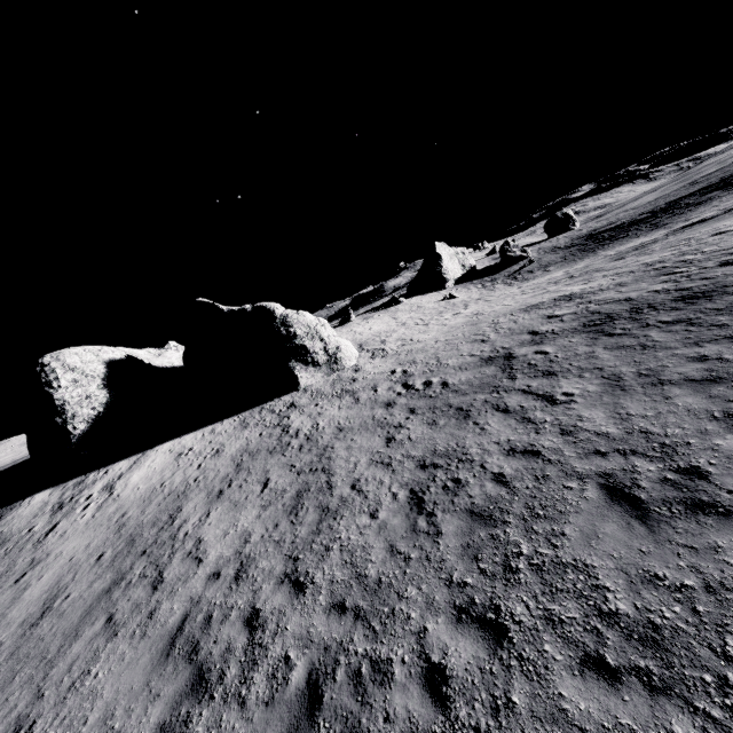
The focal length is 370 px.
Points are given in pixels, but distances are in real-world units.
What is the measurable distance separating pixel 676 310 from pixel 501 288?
37955mm

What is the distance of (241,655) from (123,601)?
16.9 ft

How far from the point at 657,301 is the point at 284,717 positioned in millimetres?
16005

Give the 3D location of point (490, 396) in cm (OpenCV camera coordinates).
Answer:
(405, 99, 1195)

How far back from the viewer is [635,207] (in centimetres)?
5616

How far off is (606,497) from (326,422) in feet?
37.2

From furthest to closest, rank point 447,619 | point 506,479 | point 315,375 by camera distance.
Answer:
1. point 315,375
2. point 506,479
3. point 447,619

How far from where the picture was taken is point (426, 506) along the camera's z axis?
824 cm

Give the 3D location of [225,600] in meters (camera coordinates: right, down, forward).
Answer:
(-3.14, 5.19, 8.12)

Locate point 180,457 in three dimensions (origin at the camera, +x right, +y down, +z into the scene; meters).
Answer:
(-9.38, 4.59, 18.47)

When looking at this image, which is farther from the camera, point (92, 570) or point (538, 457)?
point (92, 570)

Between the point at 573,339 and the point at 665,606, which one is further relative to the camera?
the point at 573,339

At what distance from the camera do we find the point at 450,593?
235 inches

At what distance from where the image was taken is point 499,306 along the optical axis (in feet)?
88.6

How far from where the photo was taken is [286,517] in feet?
33.8

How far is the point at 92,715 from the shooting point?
674 centimetres

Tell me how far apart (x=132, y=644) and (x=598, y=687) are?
9.05m

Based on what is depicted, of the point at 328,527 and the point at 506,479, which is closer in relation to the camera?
the point at 506,479

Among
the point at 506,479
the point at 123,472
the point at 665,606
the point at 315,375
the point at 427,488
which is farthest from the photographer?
the point at 315,375

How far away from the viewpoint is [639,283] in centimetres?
1650

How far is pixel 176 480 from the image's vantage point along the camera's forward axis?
631 inches

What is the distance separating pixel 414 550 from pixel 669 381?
23.1ft

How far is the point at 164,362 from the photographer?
1029 inches
